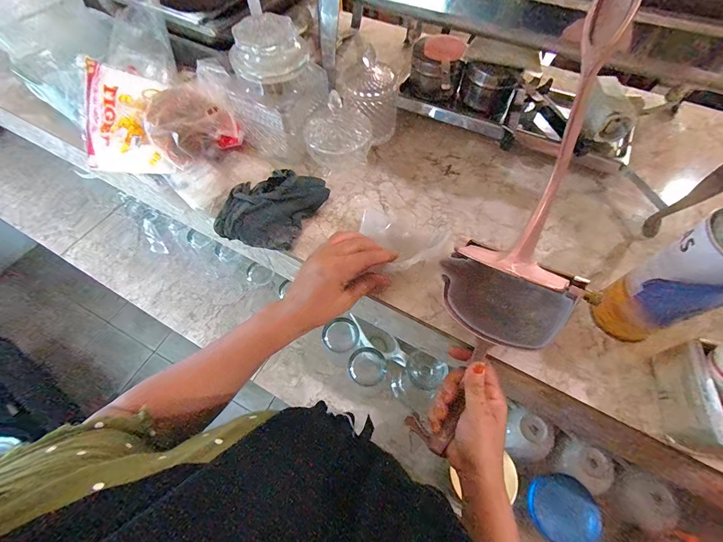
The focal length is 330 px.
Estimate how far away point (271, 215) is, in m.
0.435
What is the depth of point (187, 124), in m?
0.466
